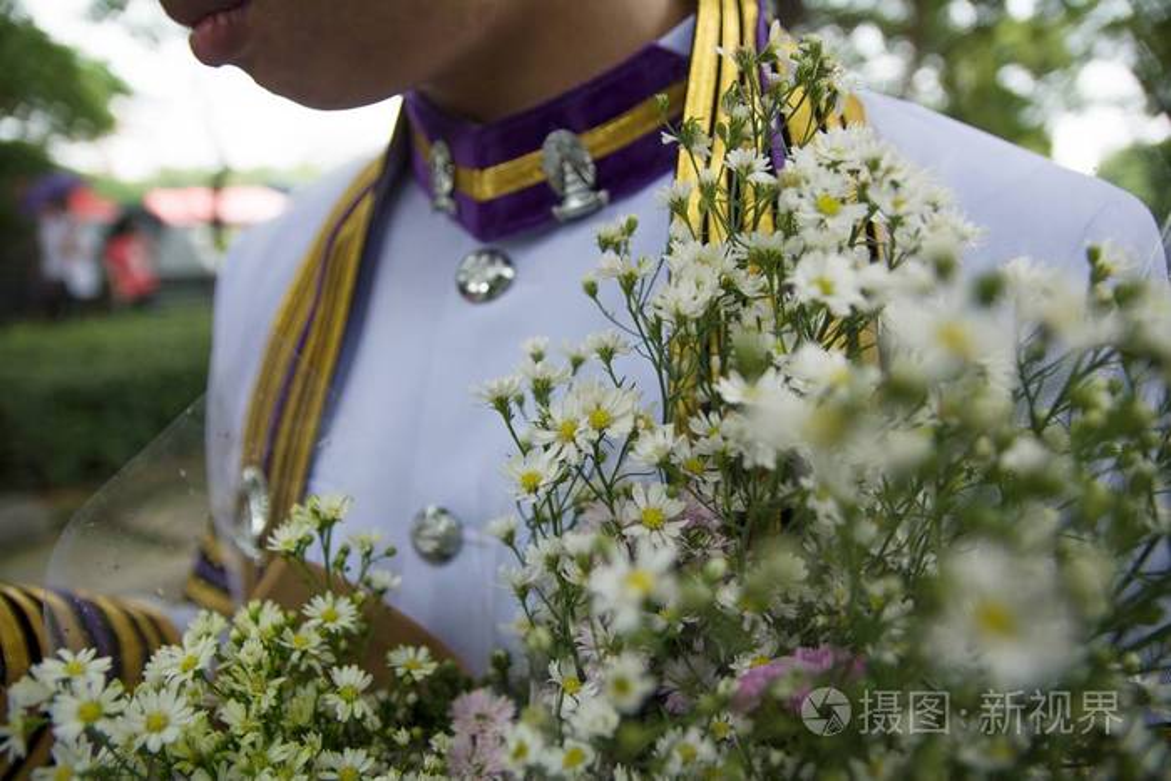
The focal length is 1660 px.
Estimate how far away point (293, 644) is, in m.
0.575
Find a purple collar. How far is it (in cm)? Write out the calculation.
Position in the image: (522, 137)
Edges: (419, 184), (680, 101)
Span in pixels = √((680 − 419)² + (184 − 101)²) = 274 px
Physical span ≈ 12.5 cm
Depth = focal length × physical span ÷ span in pixels = 1660 × 12.5 ÷ 274 = 75.7 cm
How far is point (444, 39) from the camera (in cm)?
69.3
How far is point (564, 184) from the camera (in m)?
0.749
